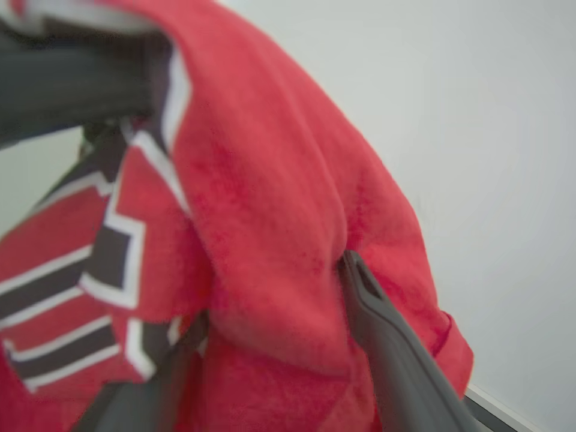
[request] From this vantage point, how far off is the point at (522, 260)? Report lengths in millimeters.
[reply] 440 millimeters.
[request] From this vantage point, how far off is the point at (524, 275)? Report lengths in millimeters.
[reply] 443 millimeters.
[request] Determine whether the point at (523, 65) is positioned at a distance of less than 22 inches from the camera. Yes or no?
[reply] Yes.
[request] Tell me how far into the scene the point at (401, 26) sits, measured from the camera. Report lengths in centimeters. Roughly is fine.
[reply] 48 centimeters.
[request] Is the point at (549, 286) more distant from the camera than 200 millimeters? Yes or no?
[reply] Yes.
